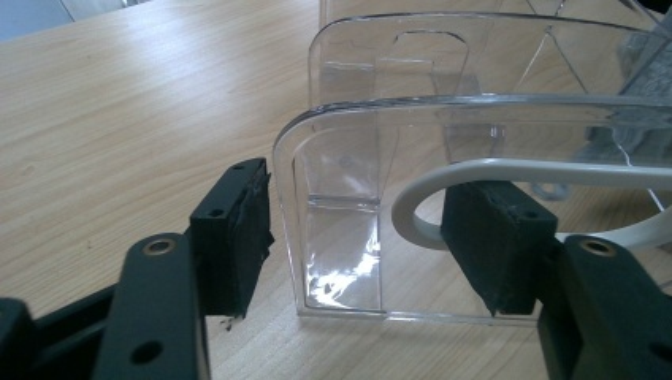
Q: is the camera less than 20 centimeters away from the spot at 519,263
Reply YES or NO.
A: YES.
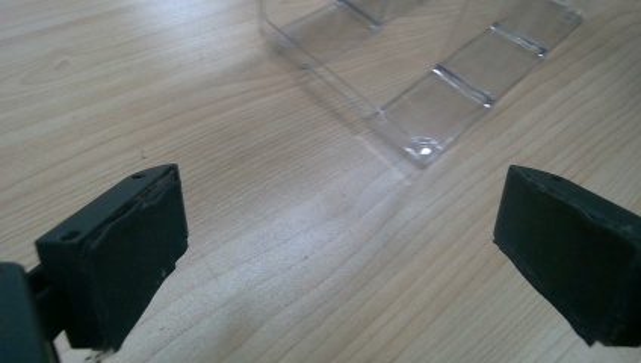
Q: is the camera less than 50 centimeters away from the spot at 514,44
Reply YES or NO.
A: YES.
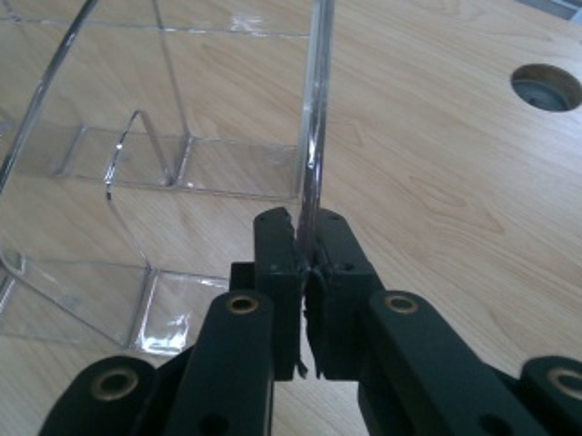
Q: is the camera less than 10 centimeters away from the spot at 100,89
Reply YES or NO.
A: NO.
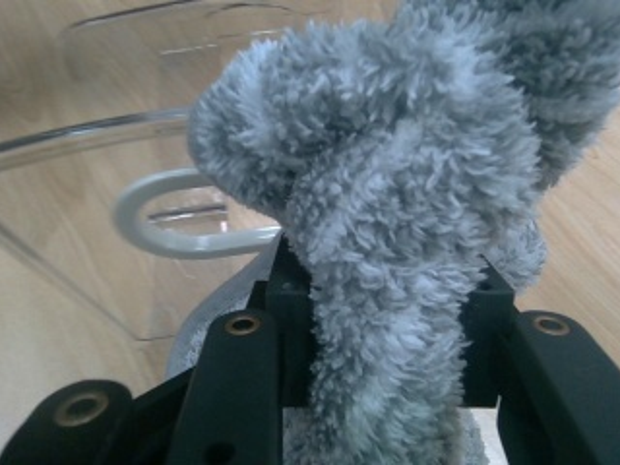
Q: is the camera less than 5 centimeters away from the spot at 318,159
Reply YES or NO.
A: NO.
